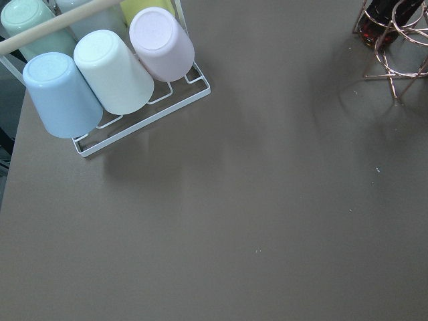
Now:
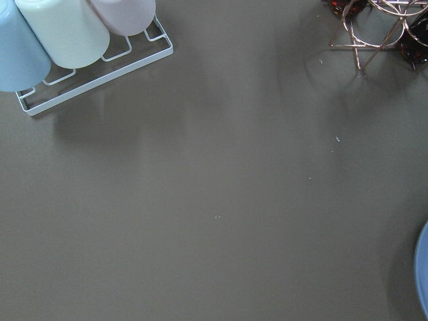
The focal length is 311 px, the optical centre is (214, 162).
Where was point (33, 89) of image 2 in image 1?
[87, 134]
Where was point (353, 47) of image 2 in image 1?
[388, 77]
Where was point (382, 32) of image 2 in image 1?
[418, 59]
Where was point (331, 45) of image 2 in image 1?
[365, 76]
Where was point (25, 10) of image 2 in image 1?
[83, 68]
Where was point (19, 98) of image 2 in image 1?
[74, 142]
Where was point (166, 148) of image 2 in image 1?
[206, 183]
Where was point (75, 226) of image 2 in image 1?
[124, 259]
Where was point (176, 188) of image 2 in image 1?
[217, 222]
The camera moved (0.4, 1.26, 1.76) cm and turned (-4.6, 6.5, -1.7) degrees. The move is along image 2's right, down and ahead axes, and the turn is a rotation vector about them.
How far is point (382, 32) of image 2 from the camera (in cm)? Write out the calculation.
In image 1: (418, 59)
Lens distortion: small
With the camera's turn undone = (418, 59) rotated by (4.6, -6.5, 1.7) degrees = (379, 44)
Disparity in y = 44 - 32 = 12 px
Pixels from centre = 44 - 162 = -118 px
Depth = (focal length × move down - pixels from centre × move ahead) / disparity = (311 × 1.26 - (-118) × 1.76) / 12 = (391.86 - (-207.68)) / 12 = 599.54 / 12 = 50.0 cm
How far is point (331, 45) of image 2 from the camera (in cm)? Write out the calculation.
In image 1: (365, 76)
Lens distortion: small
With the camera's turn undone = (365, 76) rotated by (4.6, -6.5, 1.7) degrees = (329, 57)
Disparity in y = 57 - 45 = 12 px
Pixels from centre = 57 - 162 = -105 px
Depth = (focal length × move down - pixels from centre × move ahead) / disparity = (311 × 1.26 - (-105) × 1.76) / 12 = (391.86 - (-184.8)) / 12 = 576.66 / 12 = 48.1 cm
